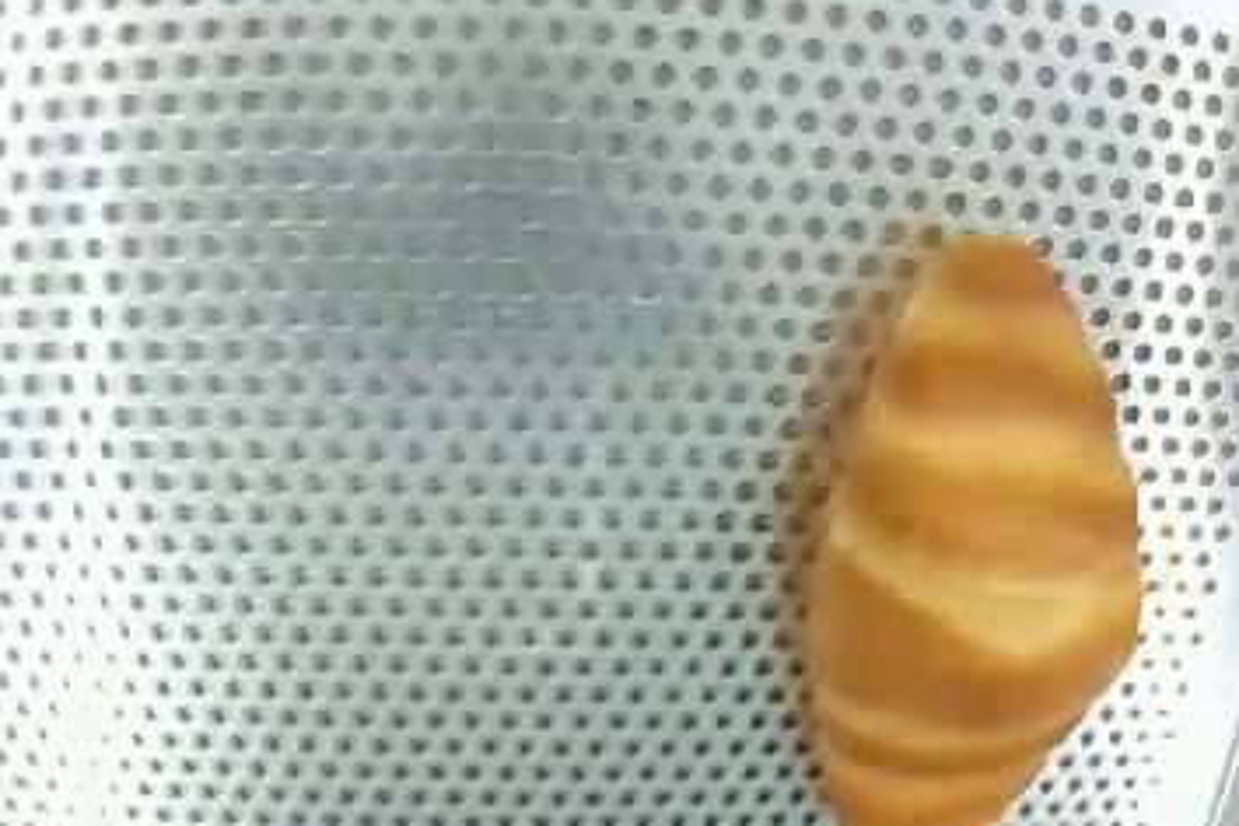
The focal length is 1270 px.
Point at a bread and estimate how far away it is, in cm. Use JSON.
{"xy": [974, 586], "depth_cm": 22.2}
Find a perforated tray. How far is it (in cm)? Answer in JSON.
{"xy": [243, 306], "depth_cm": 23.9}
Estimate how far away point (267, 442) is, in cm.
25.1
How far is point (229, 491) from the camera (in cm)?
25.4
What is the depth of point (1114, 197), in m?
0.244
